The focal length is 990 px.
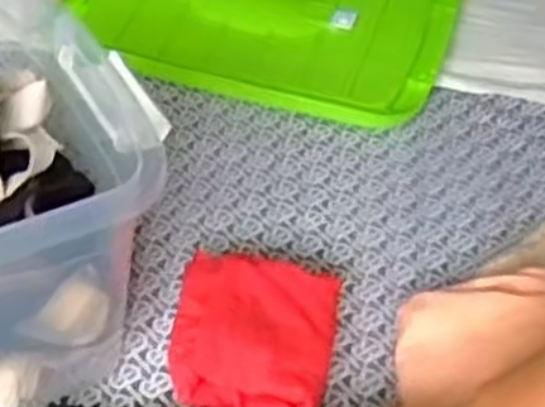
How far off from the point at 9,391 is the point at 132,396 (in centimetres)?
7.6

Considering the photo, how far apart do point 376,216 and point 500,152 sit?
0.425 ft

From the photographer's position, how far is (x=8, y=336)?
1.840 feet

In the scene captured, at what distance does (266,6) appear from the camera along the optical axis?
88.8cm

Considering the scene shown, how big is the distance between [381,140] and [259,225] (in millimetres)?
136

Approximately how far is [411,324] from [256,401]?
0.11m

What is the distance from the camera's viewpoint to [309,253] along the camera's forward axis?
2.309 feet

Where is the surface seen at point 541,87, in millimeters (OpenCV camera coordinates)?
(224, -97, 840)

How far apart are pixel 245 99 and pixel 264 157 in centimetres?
7.1

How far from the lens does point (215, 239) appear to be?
0.71m

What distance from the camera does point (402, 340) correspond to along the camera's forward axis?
628 millimetres

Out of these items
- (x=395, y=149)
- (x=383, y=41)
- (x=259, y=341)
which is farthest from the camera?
(x=383, y=41)

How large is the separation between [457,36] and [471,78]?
0.167 feet

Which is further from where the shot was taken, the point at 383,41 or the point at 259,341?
the point at 383,41

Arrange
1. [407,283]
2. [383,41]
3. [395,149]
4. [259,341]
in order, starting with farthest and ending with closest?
1. [383,41]
2. [395,149]
3. [407,283]
4. [259,341]

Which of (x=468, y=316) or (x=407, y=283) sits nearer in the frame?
(x=468, y=316)

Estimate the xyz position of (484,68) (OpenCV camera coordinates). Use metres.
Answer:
(0.179, -0.114, 0.848)

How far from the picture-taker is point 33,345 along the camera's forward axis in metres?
0.57

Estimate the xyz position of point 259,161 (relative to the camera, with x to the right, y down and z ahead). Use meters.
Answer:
(-0.010, -0.033, 0.766)

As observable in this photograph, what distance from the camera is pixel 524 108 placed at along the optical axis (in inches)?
32.63

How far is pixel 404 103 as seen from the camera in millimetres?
836

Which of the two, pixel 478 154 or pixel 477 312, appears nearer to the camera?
pixel 477 312

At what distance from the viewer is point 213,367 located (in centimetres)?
59.2
